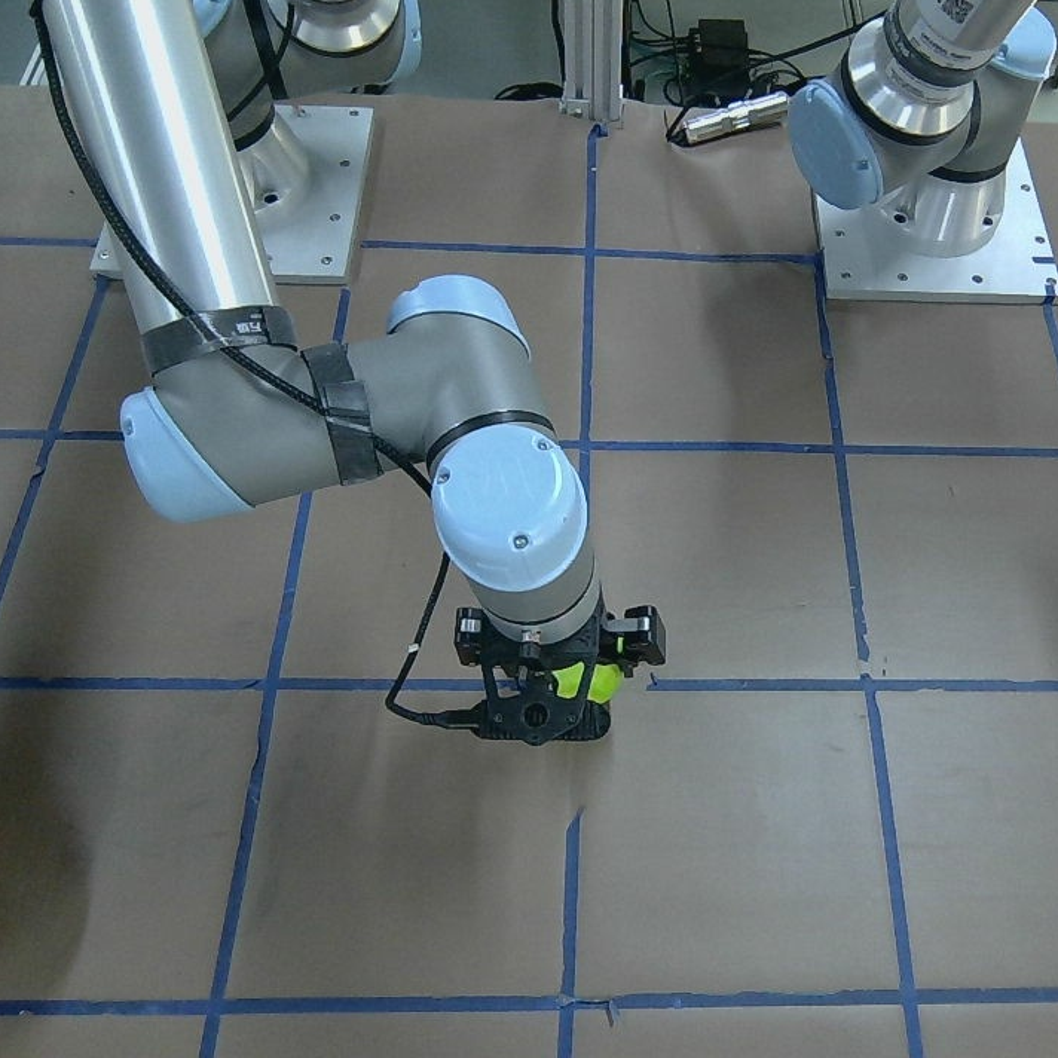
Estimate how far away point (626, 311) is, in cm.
105.4
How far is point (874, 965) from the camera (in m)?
0.76
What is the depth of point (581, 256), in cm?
109.0
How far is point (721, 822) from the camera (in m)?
0.80
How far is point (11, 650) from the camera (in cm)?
84.4
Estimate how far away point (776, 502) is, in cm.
94.9
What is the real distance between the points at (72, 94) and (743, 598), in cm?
59.7
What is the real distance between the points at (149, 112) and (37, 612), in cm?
50.7
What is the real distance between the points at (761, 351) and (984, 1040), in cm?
63.4
